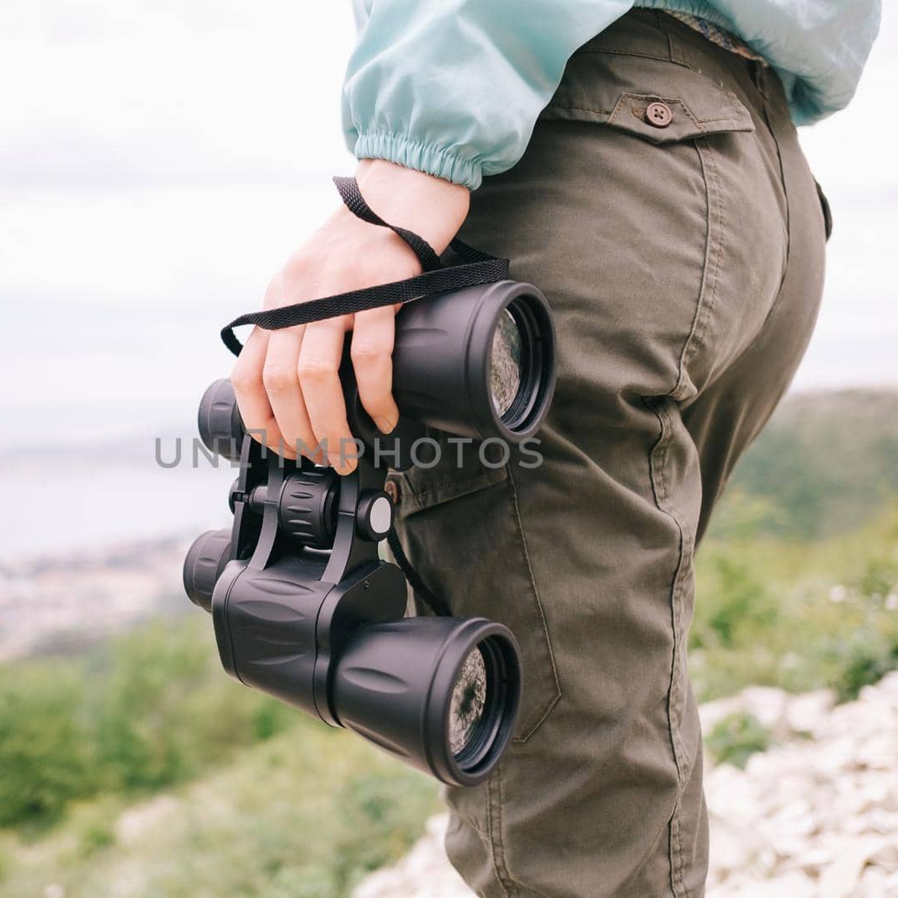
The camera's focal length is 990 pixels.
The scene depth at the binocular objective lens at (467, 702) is 38 cm.
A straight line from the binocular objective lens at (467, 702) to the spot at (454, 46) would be 24 cm long.
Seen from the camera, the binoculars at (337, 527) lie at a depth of 39 cm.
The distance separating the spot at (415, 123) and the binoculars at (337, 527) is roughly 15 cm.
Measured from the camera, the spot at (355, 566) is 39 cm away.
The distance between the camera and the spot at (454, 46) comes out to 35 cm.
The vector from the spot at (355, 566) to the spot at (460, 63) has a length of 19 cm.
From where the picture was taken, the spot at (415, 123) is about 35 cm away.
